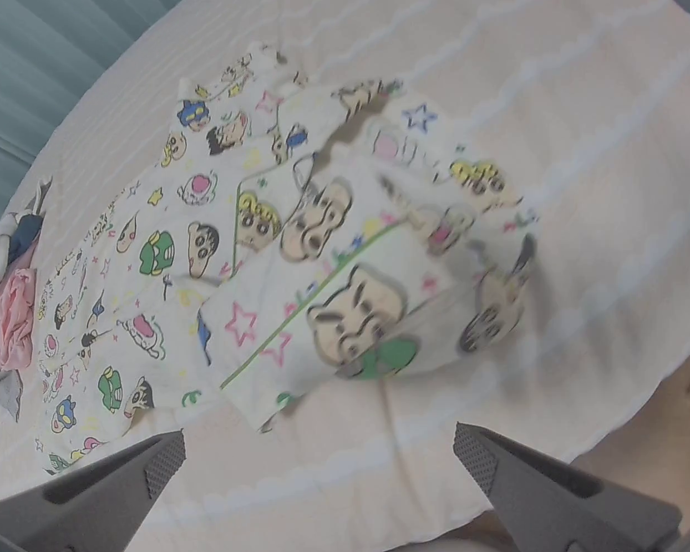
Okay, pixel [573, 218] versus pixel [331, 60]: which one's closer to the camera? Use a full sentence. Of pixel [573, 218] and pixel [331, 60], the shallower in depth is pixel [573, 218].
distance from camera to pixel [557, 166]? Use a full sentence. From the look of it, pixel [557, 166] is 168mm from the camera.
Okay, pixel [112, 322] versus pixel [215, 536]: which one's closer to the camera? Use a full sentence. Of pixel [112, 322] and pixel [215, 536], the shallower in depth is pixel [215, 536].
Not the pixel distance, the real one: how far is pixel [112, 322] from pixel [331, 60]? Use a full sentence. The segment joining pixel [112, 322] and pixel [331, 60] has a length of 362mm.
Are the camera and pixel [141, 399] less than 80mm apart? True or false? False
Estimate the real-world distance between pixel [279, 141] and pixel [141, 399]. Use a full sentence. The straight-line distance between pixel [279, 141] and pixel [141, 399] is 244mm.
